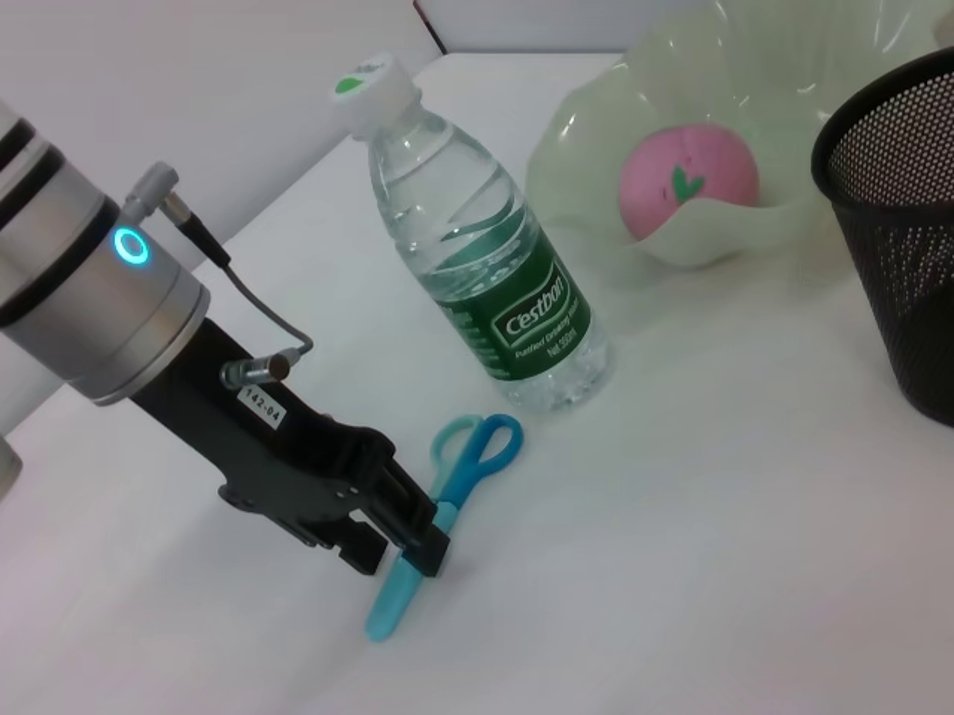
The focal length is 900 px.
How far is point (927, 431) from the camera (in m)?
0.326
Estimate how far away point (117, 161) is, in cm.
78.7
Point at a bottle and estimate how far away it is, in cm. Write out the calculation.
Location: (492, 283)
Edge pixels: (360, 64), (572, 403)
Apparent size = √((572 − 360)² + (403 − 64)²) = 400 px
True size ≈ 17.9 cm
Distance from the camera = focal length × true size ÷ apparent size = 900 × 17.9 ÷ 400 = 40.3 cm
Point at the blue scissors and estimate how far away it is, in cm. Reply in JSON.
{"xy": [449, 480], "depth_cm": 42.4}
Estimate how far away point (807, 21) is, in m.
0.497
